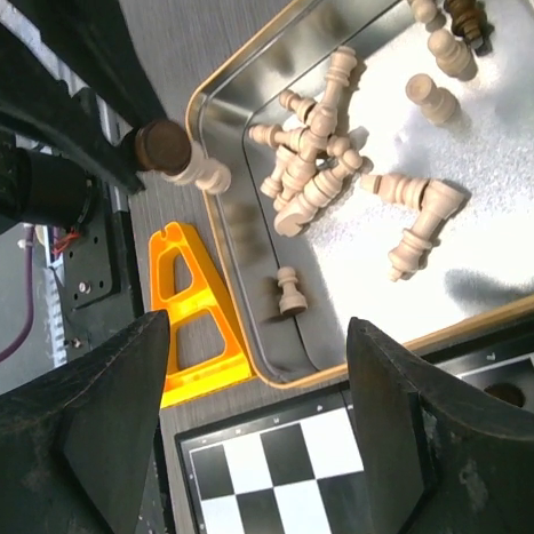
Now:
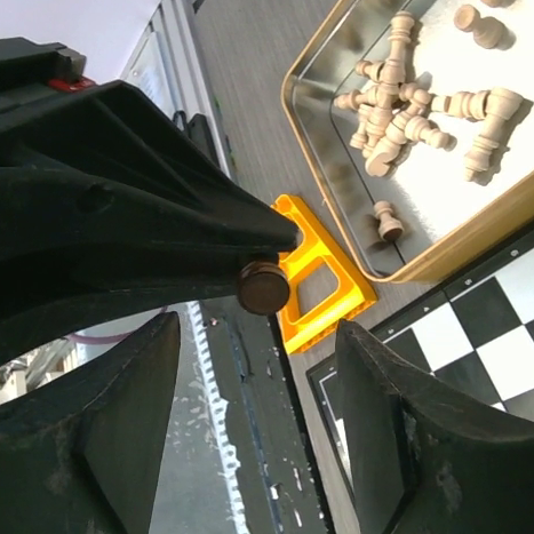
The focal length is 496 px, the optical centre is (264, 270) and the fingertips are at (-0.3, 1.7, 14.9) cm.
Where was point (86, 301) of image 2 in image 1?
out of view
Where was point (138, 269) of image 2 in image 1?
out of view
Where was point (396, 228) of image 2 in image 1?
[299, 306]
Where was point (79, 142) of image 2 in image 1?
out of view
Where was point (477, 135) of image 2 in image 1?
[408, 229]
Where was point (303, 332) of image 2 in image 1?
[180, 387]
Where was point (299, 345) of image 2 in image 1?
[173, 402]
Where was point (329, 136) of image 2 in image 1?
[237, 168]
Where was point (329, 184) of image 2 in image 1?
[227, 229]
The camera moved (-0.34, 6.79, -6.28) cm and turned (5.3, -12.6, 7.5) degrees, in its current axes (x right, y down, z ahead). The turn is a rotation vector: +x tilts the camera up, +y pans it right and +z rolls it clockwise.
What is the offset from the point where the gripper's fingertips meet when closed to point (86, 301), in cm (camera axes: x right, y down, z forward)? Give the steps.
Same point in image 1: out of view, so can't triangulate
Depth ≈ 13.8 cm
Right of the camera = (x - centre x) × depth / focal length = (86 - 264) × 13.8 / 496 = -5.0 cm
Down from the camera = (y - centre y) × depth / focal length = (301 - 270) × 13.8 / 496 = 0.9 cm
From the fingertips = (right, down, depth) - fingertips = (-5.0, 0.9, 13.8) - (-0.3, 1.7, 14.9) = (-4.7, -0.8, -1.1) cm
Between the fingers? maybe
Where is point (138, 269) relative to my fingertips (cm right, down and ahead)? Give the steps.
Same point in image 1: out of view, so can't triangulate
Depth ≈ 15.0 cm
Right of the camera = (x - centre x) × depth / focal length = (138 - 264) × 15.0 / 496 = -3.8 cm
Down from the camera = (y - centre y) × depth / focal length = (269 - 270) × 15.0 / 496 = 0.0 cm
From the fingertips = (right, down, depth) - fingertips = (-3.8, 0.0, 15.0) - (-0.3, 1.7, 14.9) = (-3.5, -1.7, 0.1) cm
Between the fingers? maybe
